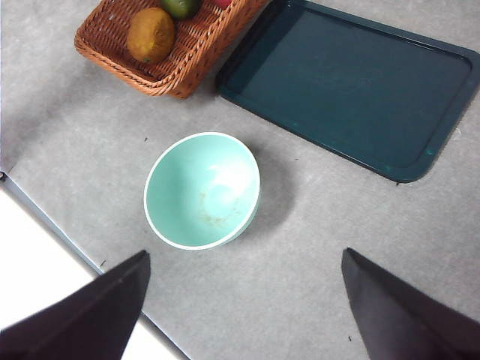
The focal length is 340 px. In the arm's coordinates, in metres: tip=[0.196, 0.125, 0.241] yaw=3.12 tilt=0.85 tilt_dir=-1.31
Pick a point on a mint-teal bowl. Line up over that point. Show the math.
Mint-teal bowl: at (202, 191)
Spot straight below the gripper: (317, 307)
Offset right in the image ≈ -0.118 m
Offset up in the image ≈ 0.123 m
Image right, in the arm's axes = (cos(yaw), sin(yaw)) = (cos(3.12), sin(3.12)) = (-1.000, 0.022)
Image up, in the arm's axes = (-sin(yaw), cos(yaw)) = (-0.022, -1.000)
Move = offset right · image right + offset up · image up = -0.118 · (-1.000, 0.022) + 0.123 · (-0.022, -1.000) = (0.115, -0.126) m
Target = tip + move = (0.196, 0.125) + (0.115, -0.126) = (0.311, -0.001) m
Length of the move = √(0.115² + (-0.126)²) = 0.171 m
Lined up before moving (within 0.02 m)? 0.171 ≥ 0.02, so no
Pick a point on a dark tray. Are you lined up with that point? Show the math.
Dark tray: at (377, 93)
Spot straight below the gripper: (317, 307)
Offset right in the image ≈ 0.083 m
Offset up in the image ≈ 0.215 m
Image right, in the arm's axes = (cos(yaw), sin(yaw)) = (cos(3.12), sin(3.12)) = (-1.000, 0.022)
Image up, in the arm's axes = (-sin(yaw), cos(yaw)) = (-0.022, -1.000)
Move = offset right · image right + offset up · image up = 0.083 · (-1.000, 0.022) + 0.215 · (-0.022, -1.000) = (-0.088, -0.213) m
Target = tip + move = (0.196, 0.125) + (-0.088, -0.213) = (0.108, -0.088) m
Length of the move = √((-0.088)² + (-0.213)²) = 0.230 m
Lined up (within 0.02 m)? 0.230 ≥ 0.02, so no
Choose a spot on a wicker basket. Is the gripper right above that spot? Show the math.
Wicker basket: at (204, 35)
Spot straight below the gripper: (317, 307)
Offset right in the image ≈ -0.095 m
Offset up in the image ≈ 0.286 m
Image right, in the arm's axes = (cos(yaw), sin(yaw)) = (cos(3.12), sin(3.12)) = (-1.000, 0.022)
Image up, in the arm's axes = (-sin(yaw), cos(yaw)) = (-0.022, -1.000)
Move = offset right · image right + offset up · image up = -0.095 · (-1.000, 0.022) + 0.286 · (-0.022, -1.000) = (0.089, -0.288) m
Target = tip + move = (0.196, 0.125) + (0.089, -0.288) = (0.285, -0.163) m
Length of the move = √(0.089² + (-0.288)²) = 0.301 m
Lined up (within 0.02 m)? 0.301 ≥ 0.02, so no
